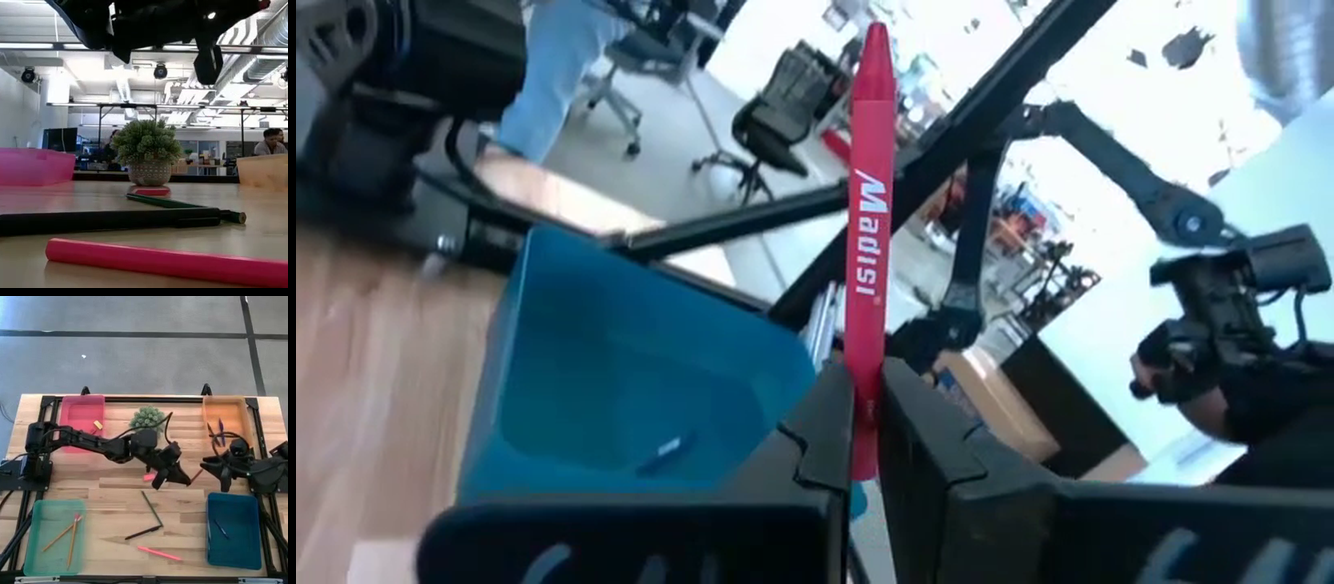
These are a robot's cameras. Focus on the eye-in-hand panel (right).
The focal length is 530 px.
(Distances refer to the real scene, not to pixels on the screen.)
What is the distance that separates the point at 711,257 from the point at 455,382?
35.7 centimetres

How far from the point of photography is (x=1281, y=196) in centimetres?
210.1

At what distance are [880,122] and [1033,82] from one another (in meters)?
0.415

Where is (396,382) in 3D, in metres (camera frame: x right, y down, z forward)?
(-0.231, 0.047, 0.284)

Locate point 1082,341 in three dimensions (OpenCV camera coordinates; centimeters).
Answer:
(154.4, 26.3, 306.8)

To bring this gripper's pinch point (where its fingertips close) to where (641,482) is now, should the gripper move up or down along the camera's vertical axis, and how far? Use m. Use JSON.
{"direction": "down", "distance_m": 0.080}

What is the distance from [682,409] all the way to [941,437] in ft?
1.238

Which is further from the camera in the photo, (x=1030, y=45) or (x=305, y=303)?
(x=1030, y=45)

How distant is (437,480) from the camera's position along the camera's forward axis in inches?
10.34

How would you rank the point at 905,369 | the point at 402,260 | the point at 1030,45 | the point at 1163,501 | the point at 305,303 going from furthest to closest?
the point at 1030,45 → the point at 402,260 → the point at 305,303 → the point at 905,369 → the point at 1163,501

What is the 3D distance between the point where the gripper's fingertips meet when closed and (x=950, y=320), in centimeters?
60.5

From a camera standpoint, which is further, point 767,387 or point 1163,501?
point 767,387

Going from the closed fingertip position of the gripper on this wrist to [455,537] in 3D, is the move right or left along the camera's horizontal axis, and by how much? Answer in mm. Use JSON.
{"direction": "left", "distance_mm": 34}

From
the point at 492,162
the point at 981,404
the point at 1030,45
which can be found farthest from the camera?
the point at 981,404

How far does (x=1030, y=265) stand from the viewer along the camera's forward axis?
13.537ft

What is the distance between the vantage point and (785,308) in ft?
1.783

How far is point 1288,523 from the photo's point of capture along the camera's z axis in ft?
0.118

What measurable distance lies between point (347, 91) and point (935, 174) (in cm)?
41.5

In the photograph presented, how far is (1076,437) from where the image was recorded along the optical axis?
9.138ft

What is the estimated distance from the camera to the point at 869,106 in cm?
8.8

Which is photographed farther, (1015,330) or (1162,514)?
(1015,330)

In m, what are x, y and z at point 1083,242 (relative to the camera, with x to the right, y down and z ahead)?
(2.007, -0.410, 3.965)

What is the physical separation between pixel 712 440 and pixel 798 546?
1.322 ft

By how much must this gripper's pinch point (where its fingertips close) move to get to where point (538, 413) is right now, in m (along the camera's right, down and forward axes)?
(-0.187, 0.055, 0.220)

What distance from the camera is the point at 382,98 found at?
0.982ft

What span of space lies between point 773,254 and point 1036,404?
1754 millimetres

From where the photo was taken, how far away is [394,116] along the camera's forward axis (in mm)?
313
